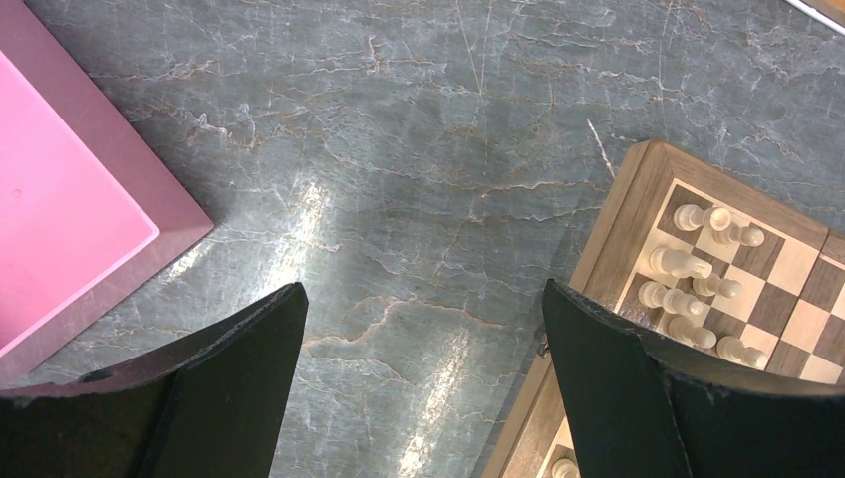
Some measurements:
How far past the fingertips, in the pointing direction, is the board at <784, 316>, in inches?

Approximately 2.5 inches

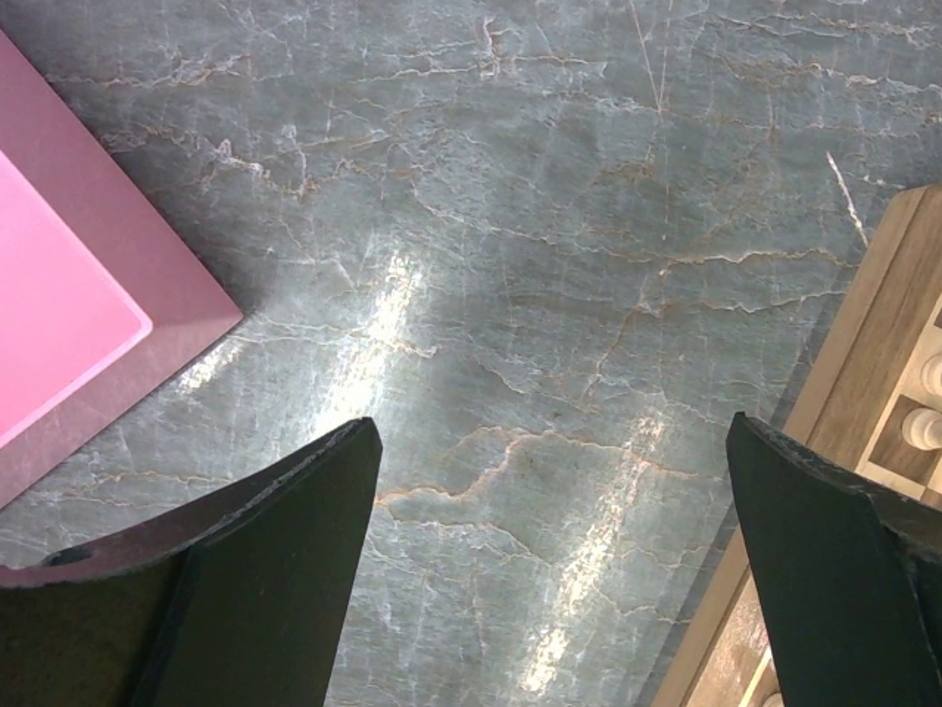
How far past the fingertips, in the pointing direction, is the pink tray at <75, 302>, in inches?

Approximately 3.5 inches

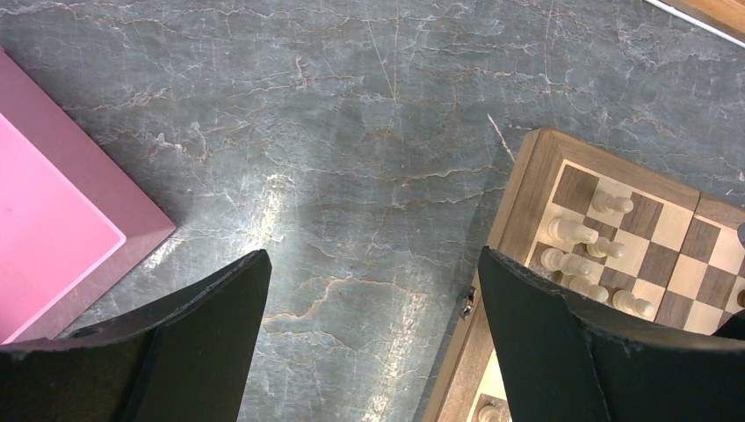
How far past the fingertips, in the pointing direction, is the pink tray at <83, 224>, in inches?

Approximately 3.1 inches

